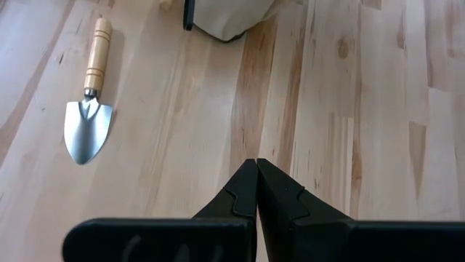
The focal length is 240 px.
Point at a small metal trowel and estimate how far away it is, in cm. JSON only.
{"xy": [88, 118], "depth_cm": 26.1}
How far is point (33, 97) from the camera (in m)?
0.257
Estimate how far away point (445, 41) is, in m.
0.410
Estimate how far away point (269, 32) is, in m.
0.341
